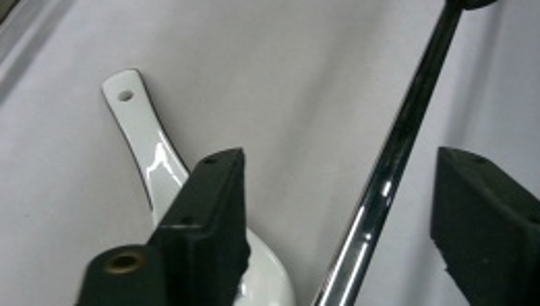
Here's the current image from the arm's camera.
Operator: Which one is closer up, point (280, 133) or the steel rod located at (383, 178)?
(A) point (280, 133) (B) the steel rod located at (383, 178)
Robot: B
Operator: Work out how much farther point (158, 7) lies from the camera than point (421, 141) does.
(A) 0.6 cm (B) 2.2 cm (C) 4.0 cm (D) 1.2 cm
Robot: C
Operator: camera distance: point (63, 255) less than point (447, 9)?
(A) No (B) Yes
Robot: A
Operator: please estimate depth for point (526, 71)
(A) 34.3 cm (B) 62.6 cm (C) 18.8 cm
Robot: C
